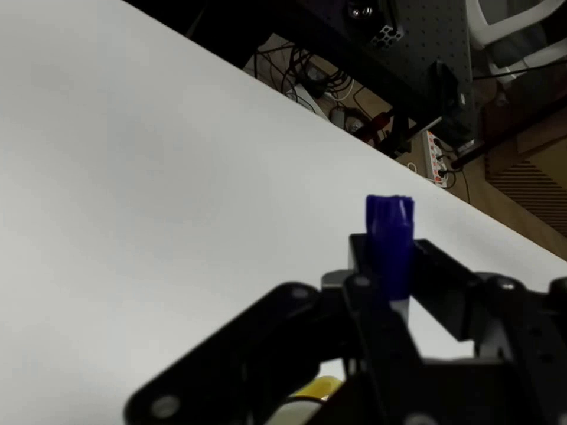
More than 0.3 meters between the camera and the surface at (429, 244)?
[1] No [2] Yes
1
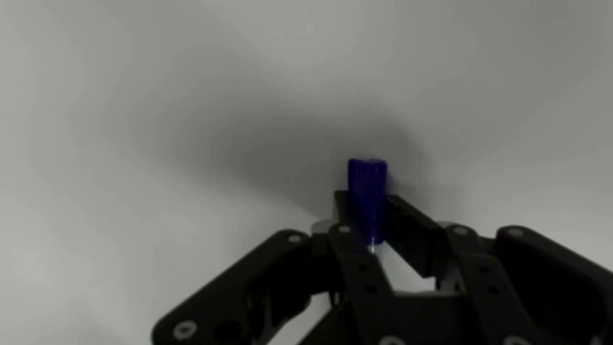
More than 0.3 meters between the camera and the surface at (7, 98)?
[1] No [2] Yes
1
